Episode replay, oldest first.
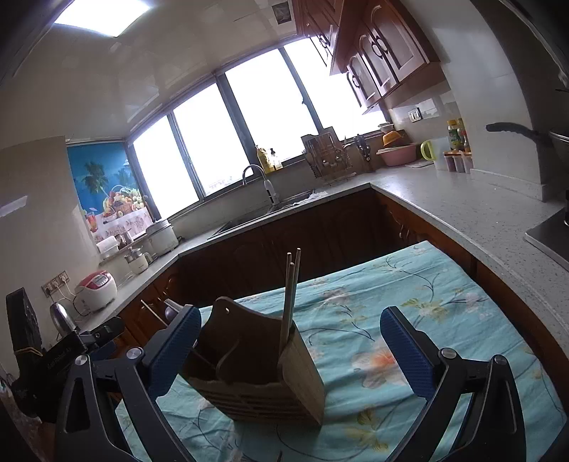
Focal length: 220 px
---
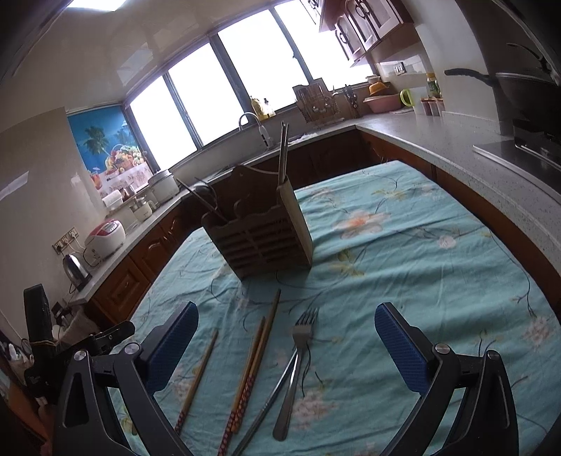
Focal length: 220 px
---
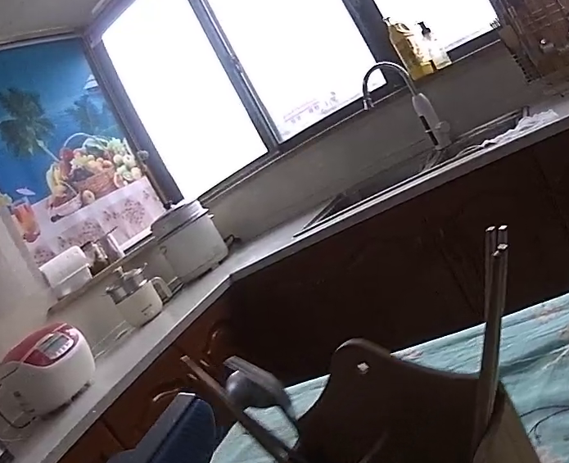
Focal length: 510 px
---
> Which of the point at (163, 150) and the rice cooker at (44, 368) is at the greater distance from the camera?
point at (163, 150)
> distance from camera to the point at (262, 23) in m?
1.98
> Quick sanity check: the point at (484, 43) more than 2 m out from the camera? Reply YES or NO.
NO
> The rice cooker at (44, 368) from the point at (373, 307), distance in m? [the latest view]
0.94
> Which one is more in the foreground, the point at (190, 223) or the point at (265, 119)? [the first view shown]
point at (265, 119)
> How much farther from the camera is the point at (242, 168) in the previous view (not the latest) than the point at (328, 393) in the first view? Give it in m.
0.09
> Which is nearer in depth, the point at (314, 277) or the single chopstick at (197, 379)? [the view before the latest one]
single chopstick at (197, 379)
